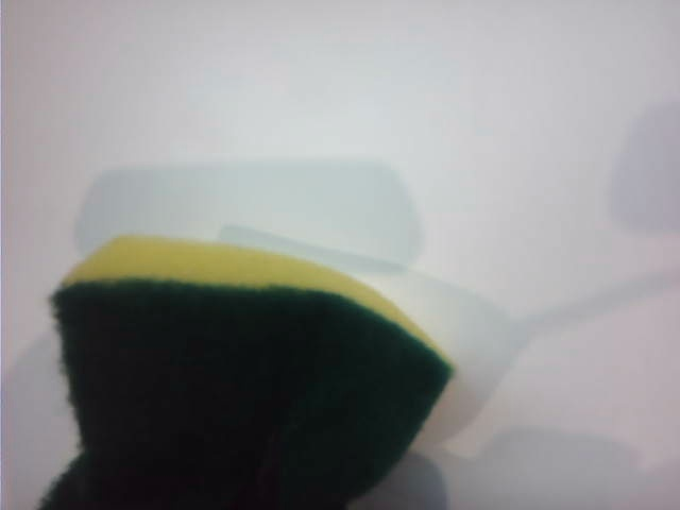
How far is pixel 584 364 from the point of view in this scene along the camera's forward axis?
0.091m

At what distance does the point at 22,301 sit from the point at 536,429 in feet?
0.426

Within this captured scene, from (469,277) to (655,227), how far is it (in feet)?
0.112

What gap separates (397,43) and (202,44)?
4.9 cm

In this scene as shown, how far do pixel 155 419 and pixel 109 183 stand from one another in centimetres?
6.6

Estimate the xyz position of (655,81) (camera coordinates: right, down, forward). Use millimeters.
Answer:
(57, -32, 90)

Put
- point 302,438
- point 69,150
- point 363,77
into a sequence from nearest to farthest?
point 302,438 → point 363,77 → point 69,150

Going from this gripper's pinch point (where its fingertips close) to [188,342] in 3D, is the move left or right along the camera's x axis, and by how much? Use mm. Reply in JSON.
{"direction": "left", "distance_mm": 19}

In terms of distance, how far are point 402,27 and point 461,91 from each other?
20mm

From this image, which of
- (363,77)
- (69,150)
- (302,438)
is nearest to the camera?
(302,438)

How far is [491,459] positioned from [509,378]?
0.016 m

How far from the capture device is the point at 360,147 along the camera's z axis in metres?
0.106

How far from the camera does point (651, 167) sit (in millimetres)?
89

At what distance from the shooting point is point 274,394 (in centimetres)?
8.5

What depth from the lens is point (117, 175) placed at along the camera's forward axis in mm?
123

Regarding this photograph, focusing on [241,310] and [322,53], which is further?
[322,53]

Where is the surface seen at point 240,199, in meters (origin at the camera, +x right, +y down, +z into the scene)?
(-0.025, -0.013, 0.113)

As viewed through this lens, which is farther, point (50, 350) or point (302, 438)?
point (50, 350)

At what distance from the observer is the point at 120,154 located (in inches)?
4.86

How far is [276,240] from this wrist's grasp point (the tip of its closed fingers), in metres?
0.043

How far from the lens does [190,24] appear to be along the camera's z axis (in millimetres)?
120

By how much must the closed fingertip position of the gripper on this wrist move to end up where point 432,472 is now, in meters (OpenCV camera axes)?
(0.026, 0.007, 0.001)

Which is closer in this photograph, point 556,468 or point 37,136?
point 556,468

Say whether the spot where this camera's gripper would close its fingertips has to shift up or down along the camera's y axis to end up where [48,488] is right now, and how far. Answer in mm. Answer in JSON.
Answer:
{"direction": "down", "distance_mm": 22}

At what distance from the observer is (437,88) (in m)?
0.102

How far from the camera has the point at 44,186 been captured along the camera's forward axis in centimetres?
13.0

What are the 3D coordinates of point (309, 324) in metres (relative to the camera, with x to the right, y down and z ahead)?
(-0.006, 0.012, 0.085)
